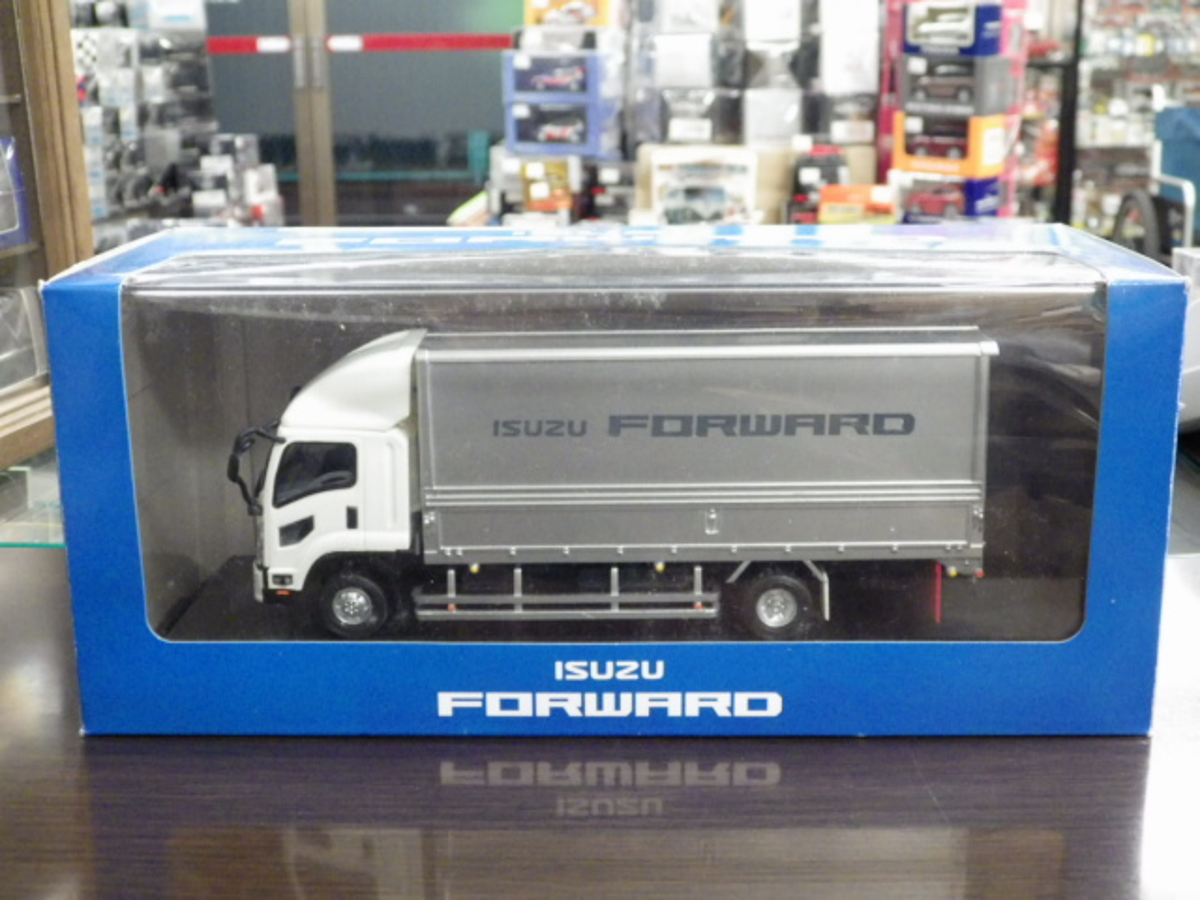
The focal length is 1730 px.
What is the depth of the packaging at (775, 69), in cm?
278.2
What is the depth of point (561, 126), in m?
2.686
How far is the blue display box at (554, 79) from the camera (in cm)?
272.7
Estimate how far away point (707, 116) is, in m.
2.744
